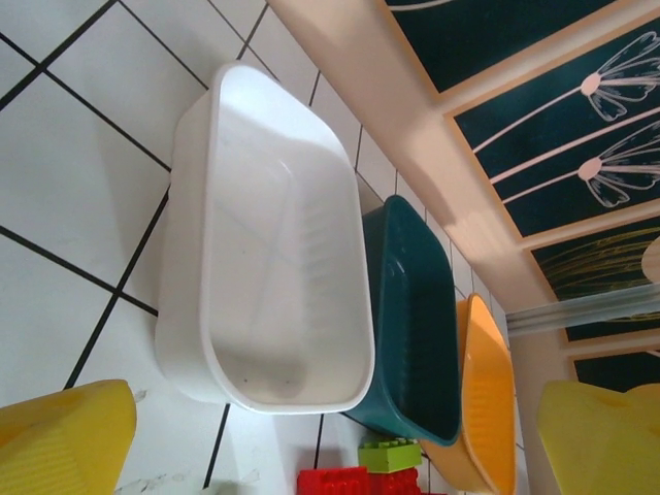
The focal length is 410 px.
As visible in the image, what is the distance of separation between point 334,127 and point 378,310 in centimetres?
27.5

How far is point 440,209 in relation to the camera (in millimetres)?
720

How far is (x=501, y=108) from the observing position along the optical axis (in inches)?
21.91

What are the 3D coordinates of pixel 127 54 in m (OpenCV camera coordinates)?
(-0.145, -0.142, 0.292)

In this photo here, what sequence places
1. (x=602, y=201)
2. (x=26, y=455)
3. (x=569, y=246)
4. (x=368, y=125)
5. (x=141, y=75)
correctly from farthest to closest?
(x=569, y=246) > (x=602, y=201) > (x=368, y=125) > (x=141, y=75) > (x=26, y=455)

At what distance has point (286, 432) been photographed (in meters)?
0.309

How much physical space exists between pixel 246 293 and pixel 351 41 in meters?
0.363

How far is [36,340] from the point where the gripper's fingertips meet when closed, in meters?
0.179

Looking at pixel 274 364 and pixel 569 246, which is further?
pixel 569 246

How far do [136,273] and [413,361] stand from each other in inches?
13.09

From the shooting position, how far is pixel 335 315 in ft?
1.128

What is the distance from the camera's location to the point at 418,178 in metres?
0.670

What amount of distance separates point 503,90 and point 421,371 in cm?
37.9

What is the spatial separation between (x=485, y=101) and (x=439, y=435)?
426 mm

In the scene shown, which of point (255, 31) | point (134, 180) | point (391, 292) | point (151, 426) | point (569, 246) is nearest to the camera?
point (151, 426)

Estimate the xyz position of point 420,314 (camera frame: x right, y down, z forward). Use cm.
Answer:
(11.5, 8.0, 50.8)

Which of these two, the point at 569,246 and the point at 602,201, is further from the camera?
the point at 569,246

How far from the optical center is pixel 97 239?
237 millimetres

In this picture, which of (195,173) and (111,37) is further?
(111,37)

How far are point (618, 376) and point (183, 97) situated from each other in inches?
36.00

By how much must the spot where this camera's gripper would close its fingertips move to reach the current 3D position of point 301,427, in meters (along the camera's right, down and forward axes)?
(-0.022, 0.107, 0.230)

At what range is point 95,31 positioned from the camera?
0.276m

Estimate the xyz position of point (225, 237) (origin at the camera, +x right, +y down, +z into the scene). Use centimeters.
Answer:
(-7.9, -0.9, 31.4)

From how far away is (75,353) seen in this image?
0.211m

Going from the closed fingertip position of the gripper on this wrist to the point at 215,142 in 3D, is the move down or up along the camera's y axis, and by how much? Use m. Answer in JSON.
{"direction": "up", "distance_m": 0.099}

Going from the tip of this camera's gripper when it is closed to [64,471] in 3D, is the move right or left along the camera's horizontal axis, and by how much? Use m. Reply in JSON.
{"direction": "left", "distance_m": 0.048}

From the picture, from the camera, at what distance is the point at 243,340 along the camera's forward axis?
299 mm
